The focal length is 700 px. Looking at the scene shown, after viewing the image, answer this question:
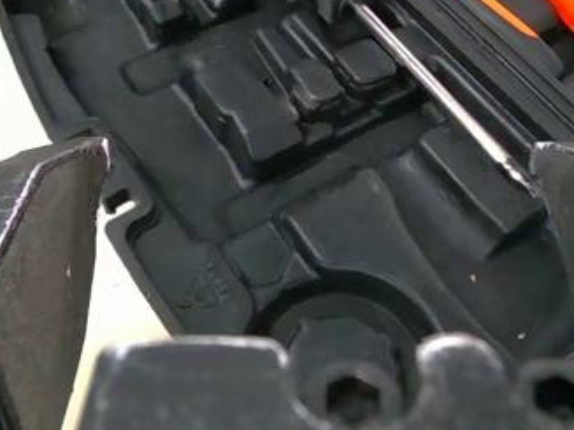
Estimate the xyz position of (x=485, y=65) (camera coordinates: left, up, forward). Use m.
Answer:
(-0.070, 0.053, 0.241)

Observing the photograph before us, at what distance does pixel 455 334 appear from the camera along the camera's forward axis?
20.0cm

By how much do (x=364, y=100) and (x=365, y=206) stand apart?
44 millimetres

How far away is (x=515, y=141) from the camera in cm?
23.4

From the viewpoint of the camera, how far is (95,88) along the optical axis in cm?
24.9

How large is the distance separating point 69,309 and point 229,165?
15.8 centimetres

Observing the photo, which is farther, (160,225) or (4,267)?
(160,225)

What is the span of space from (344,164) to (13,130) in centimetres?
11.8

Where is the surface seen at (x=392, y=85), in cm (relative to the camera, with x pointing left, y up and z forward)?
(-3.8, 4.6, 24.5)

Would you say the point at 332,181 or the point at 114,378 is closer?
the point at 114,378

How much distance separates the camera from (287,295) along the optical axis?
0.21 metres

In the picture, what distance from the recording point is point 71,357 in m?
0.08

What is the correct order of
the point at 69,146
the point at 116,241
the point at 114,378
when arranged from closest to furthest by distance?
the point at 114,378
the point at 69,146
the point at 116,241

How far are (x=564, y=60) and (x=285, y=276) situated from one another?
13.9 centimetres

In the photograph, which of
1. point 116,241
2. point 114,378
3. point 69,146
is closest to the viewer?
point 114,378

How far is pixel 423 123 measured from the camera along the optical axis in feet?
0.79

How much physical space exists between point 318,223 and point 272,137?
0.117 feet

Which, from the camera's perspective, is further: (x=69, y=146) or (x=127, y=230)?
(x=127, y=230)

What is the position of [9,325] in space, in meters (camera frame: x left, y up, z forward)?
(0.025, -0.010, 0.065)

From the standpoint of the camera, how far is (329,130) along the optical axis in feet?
0.78

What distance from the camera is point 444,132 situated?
23.8 centimetres

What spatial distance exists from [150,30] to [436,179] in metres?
0.12

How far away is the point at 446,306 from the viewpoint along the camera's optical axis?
204 millimetres
